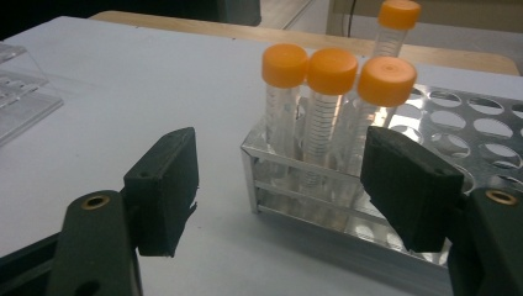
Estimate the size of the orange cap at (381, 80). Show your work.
Real size ≈ 2.0 cm
Edges: (360, 75), (412, 87)
Size in pixels = sqrt((412 - 360)^2 + (87 - 75)^2) = 53 px
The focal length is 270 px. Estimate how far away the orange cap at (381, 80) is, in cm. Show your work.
Depth = focal length * real size / size in pixels = 270 * 2.0 / 53 = 10.2 cm
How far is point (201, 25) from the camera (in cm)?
52.8
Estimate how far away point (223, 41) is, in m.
0.43
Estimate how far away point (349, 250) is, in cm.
18.4
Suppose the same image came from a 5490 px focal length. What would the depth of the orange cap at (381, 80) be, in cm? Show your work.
Depth = focal length * real size / size in pixels = 5490 * 2.0 / 53 = 207.2 cm
